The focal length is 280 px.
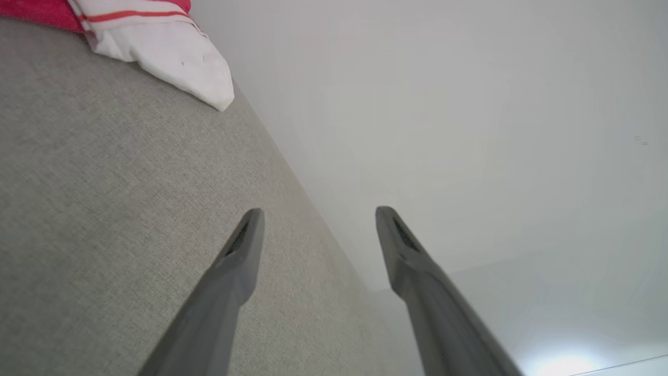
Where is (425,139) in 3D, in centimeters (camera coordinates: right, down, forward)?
(18.0, -9.7, 56.5)

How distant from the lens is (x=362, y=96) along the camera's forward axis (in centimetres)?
51.0

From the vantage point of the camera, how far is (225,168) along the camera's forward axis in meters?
0.26

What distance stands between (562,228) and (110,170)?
882 mm

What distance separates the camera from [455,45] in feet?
1.52

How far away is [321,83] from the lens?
49.5 centimetres

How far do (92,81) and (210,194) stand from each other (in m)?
0.11

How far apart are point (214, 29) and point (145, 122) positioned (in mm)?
328

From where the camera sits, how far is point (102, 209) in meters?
0.15

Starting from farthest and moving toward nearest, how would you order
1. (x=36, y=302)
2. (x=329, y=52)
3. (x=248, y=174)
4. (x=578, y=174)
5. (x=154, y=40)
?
(x=578, y=174) > (x=329, y=52) > (x=248, y=174) > (x=154, y=40) > (x=36, y=302)

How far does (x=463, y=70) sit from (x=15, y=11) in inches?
21.51

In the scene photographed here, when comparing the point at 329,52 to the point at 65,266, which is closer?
the point at 65,266

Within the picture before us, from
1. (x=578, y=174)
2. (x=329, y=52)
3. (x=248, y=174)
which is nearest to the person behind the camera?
(x=248, y=174)

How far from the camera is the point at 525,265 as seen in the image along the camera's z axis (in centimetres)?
78.0

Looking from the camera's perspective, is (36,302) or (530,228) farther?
(530,228)

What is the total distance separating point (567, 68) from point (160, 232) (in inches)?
25.69

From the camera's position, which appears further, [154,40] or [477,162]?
[477,162]

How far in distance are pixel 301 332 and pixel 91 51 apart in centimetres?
29.2

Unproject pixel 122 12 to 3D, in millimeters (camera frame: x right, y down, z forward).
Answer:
(-139, -115, 169)

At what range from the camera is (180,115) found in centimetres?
23.4

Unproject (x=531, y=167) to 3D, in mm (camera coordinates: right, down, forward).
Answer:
(418, -43, 606)

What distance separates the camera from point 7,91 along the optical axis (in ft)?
0.41

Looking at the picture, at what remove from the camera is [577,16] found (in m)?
0.44
